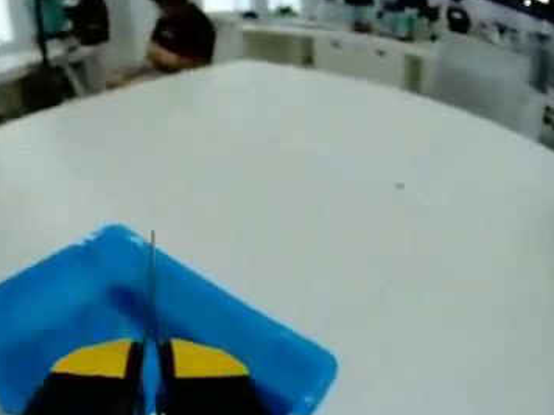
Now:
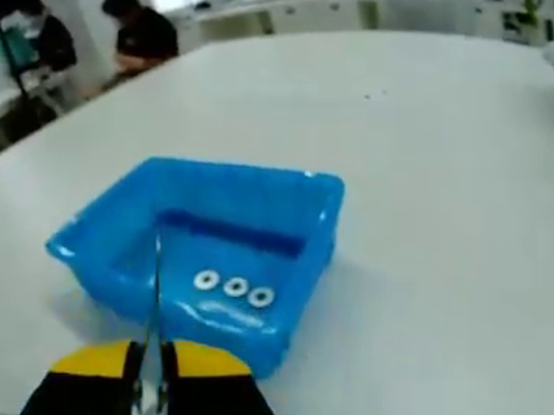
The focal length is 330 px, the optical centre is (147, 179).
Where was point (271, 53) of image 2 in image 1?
[305, 90]
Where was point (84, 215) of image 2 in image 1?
[18, 275]
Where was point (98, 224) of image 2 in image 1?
[34, 287]
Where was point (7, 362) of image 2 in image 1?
out of view
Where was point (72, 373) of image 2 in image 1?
on the gripper
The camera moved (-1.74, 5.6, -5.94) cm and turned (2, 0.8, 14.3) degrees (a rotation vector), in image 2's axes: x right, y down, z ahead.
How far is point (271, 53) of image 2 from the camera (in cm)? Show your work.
In image 1: (305, 90)
Lens distortion: too large to triangulate
Depth by eye ≈ 74.2 cm
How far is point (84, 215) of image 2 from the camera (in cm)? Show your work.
In image 1: (18, 275)
Lens distortion: too large to triangulate
Depth by eye ≈ 24.0 cm
